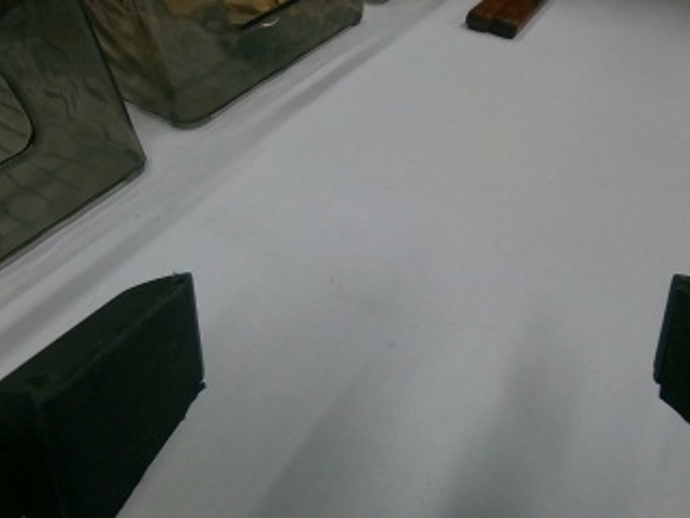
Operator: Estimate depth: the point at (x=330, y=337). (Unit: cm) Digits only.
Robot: 15
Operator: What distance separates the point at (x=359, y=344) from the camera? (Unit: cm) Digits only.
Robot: 15
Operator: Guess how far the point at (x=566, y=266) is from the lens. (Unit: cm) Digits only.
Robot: 17
